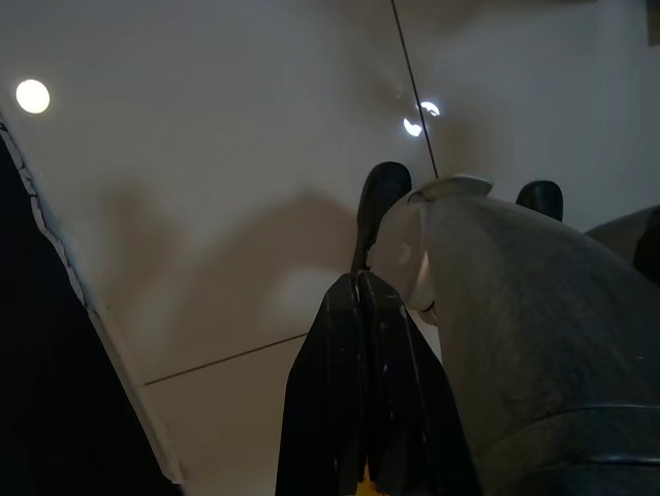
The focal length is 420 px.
Input: Range to the point at (266, 199)?
Output: The camera is 59.3 cm from the point at (266, 199).
Input: Estimate depth: the point at (278, 155).
Output: About 58.1 cm from the camera.
Input: How far back from the lens is the point at (379, 47)?
Output: About 56.4 cm from the camera.
Input: I want to know how far the point at (72, 272) is from the point at (408, 116).
Output: About 52.3 cm apart.
Input: Find the depth of the point at (355, 88).
Output: About 57.2 cm from the camera.
Input: I need the actual distance from the point at (163, 428) to the point at (266, 199), not the on-screen one.
Output: Roughly 39.7 cm in a straight line.
